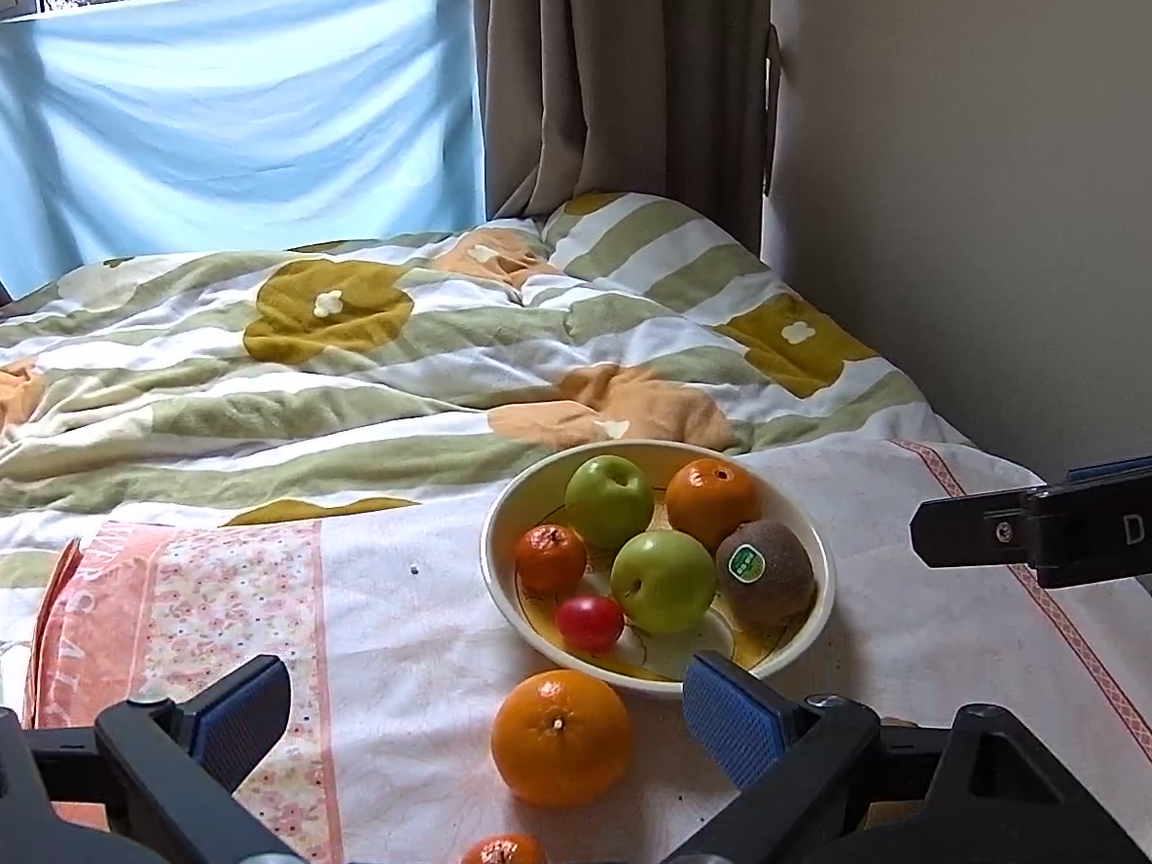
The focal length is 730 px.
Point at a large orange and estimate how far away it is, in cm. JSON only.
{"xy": [564, 732], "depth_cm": 28.5}
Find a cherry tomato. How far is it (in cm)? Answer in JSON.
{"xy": [592, 622], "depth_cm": 35.7}
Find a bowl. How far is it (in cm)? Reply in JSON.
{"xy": [640, 657], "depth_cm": 36.4}
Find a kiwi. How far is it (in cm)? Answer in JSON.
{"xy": [765, 564], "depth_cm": 35.9}
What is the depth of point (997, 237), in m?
0.827
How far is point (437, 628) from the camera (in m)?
0.394
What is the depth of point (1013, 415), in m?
0.876
